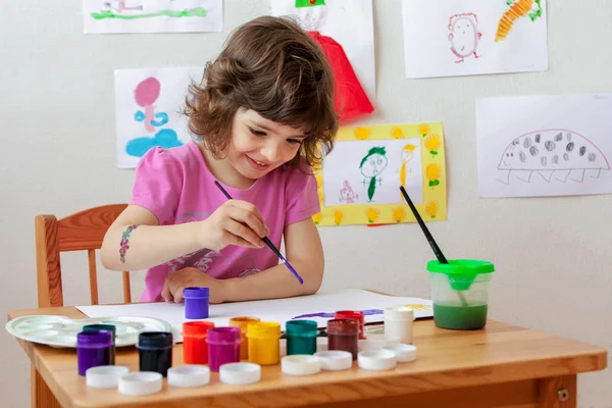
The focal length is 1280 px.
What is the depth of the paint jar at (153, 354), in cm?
128.0
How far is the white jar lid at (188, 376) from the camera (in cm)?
120.4
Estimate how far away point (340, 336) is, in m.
1.423
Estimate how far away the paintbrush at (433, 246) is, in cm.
187.0
